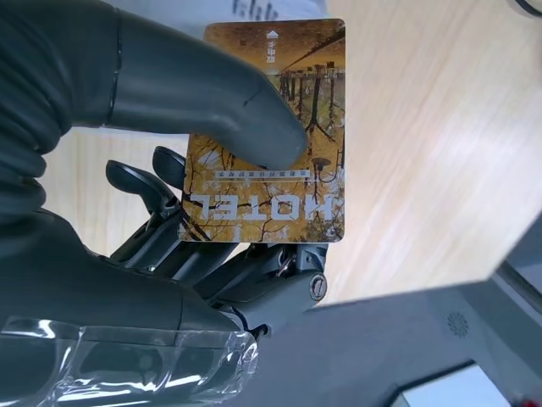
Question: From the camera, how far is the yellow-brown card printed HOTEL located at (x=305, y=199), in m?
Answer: Approx. 0.12 metres.

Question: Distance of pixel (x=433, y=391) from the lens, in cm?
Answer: Approx. 298 centimetres.

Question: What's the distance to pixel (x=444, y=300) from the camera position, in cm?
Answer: Approx. 134 centimetres.

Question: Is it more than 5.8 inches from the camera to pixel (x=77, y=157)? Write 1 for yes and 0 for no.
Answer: 1

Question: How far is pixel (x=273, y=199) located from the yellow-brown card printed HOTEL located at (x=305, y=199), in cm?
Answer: Approx. 1 centimetre.

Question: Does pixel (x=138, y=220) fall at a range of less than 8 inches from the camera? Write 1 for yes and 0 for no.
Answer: 0

